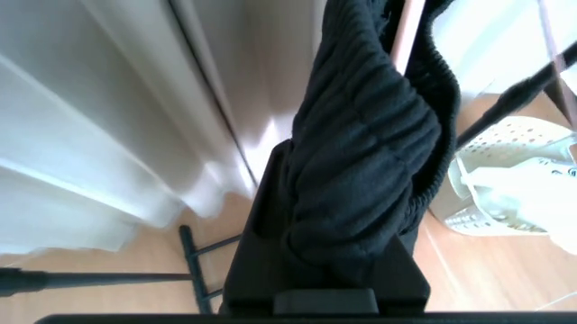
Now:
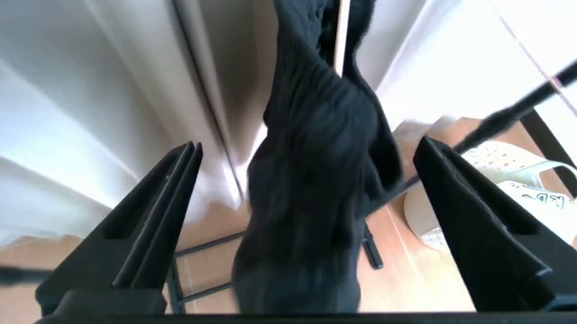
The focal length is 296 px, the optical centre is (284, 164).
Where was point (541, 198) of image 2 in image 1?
[573, 173]
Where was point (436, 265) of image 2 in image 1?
[462, 249]
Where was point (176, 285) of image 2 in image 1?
[200, 282]
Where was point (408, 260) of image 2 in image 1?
[433, 247]
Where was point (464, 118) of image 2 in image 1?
[484, 93]
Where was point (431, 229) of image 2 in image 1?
[454, 213]
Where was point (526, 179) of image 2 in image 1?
[555, 154]
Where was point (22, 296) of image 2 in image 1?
[58, 298]
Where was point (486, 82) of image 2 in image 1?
[505, 54]
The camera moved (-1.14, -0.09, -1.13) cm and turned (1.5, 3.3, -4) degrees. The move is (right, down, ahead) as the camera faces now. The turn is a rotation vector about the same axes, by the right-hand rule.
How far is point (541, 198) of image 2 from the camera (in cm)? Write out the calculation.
Match in image 1: (573, 173)
Lens distortion: too large to triangulate
Depth by eye: about 95.5 cm
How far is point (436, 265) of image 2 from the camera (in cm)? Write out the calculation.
Match in image 1: (462, 249)
Lens distortion: small
Without the rotation = (462, 249) rotated by (-1.5, -3.3, 4) degrees = (435, 266)
Parallax in x = 435 - 436 = -1 px, too small to triangulate
Depth by eye: about 121.8 cm
